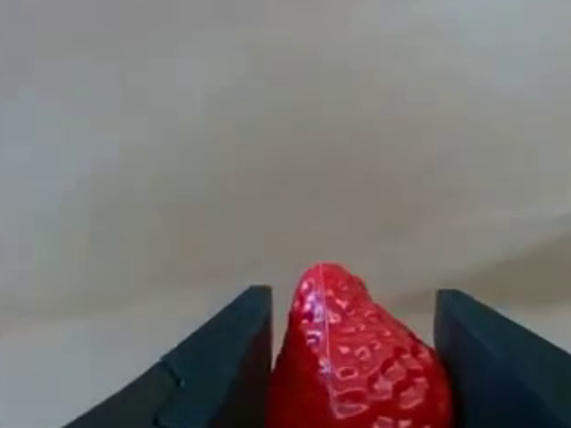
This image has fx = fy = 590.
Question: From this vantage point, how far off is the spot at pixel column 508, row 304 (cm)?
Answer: Roughly 13.5 cm.

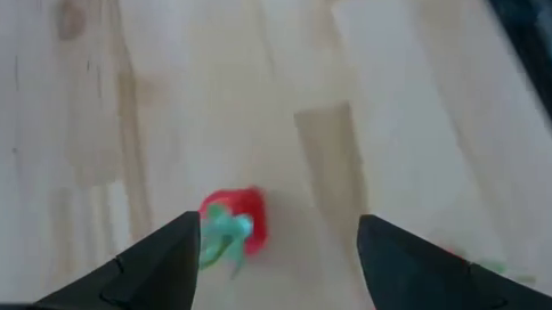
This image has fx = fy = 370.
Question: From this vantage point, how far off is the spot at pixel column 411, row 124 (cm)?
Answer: Roughly 20.9 cm.

